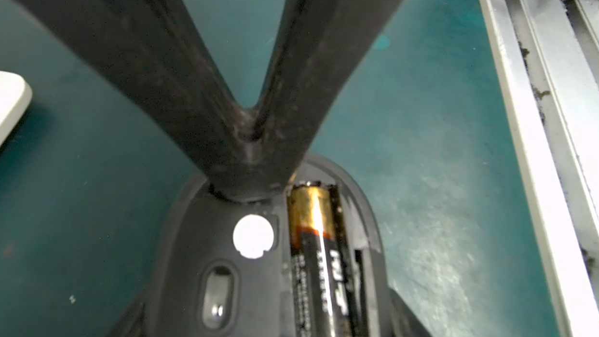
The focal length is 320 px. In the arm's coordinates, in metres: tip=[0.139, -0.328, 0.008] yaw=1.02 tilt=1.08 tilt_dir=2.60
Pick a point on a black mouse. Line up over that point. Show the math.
Black mouse: at (241, 293)
Going straight down, the gripper lands at: (269, 307)
Gap right in the image ≈ -0.006 m
Gap up in the image ≈ -0.001 m
Image right, in the arm's axes = (cos(yaw), sin(yaw)) = (cos(1.02), sin(1.02)) = (0.523, 0.852)
Image up, in the arm's axes = (-sin(yaw), cos(yaw)) = (-0.852, 0.523)
Move = gap right × image right + gap up × image up = -0.006 × (0.523, 0.852) + (-0.001) × (-0.852, 0.523) = (-0.002, -0.006) m
New position = tip + move = (0.139, -0.328) + (-0.002, -0.006) = (0.137, -0.334) m
Distance to move = √((-0.002)² + (-0.006)²) = 0.006 m
Lined up before the move (within 0.02 m)? 0.006 < 0.02, so yes
